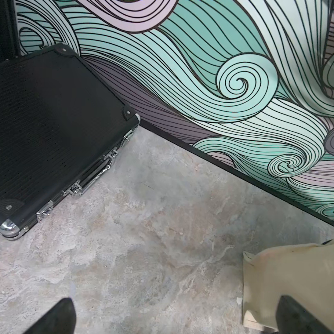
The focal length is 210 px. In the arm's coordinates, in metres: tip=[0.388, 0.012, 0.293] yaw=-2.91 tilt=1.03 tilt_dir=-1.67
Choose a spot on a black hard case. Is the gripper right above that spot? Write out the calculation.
Black hard case: pixel (13, 133)
Where the gripper would land: (88, 301)
Offset right in the image ≈ -0.148 m
Offset up in the image ≈ 0.203 m
Image right, in the arm's axes = (cos(yaw), sin(yaw)) = (cos(-2.91), sin(-2.91)) = (-0.973, -0.230)
Image up, in the arm's axes = (-sin(yaw), cos(yaw)) = (0.230, -0.973)
Move = offset right × image right + offset up × image up = -0.148 × (-0.973, -0.230) + 0.203 × (0.230, -0.973) = (0.191, -0.163) m
Goal = tip + move = (0.388, 0.012) + (0.191, -0.163) = (0.579, -0.151) m
Length of the move = √(0.191² + (-0.163)²) = 0.251 m
Lined up (within 0.02 m)? 0.251 ≥ 0.02, so no
